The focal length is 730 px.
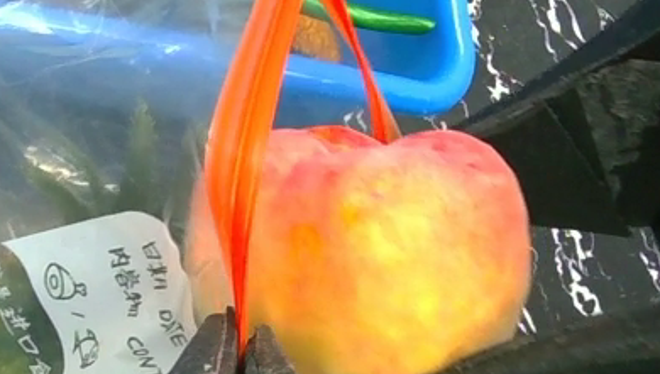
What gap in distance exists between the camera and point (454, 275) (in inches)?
5.63

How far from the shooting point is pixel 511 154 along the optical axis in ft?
0.646

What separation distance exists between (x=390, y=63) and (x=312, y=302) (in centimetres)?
28.4

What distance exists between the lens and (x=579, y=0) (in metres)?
0.704

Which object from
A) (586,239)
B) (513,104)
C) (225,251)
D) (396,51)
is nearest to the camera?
(225,251)

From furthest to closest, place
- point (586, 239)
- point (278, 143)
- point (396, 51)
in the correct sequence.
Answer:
point (586, 239) → point (396, 51) → point (278, 143)

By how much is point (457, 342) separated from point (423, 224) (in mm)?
25

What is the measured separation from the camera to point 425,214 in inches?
5.64

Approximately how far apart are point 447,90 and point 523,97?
186 millimetres

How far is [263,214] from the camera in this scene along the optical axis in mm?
148

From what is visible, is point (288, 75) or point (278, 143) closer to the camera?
point (278, 143)

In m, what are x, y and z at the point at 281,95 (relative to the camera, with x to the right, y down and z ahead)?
(-0.023, -0.041, 0.336)

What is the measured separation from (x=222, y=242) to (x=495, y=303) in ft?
0.182

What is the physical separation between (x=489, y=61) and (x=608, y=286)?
0.203 m

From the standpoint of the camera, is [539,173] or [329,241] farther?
[539,173]

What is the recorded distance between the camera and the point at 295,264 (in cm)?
14.3

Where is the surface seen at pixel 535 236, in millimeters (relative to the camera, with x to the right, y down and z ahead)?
(154, 38, 573)

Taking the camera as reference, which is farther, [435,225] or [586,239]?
[586,239]

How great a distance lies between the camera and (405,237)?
0.141m

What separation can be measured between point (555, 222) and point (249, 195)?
0.107 m

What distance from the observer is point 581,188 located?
205 millimetres

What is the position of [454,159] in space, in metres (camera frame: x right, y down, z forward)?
(0.025, -0.005, 0.153)

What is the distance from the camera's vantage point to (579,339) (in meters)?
0.138
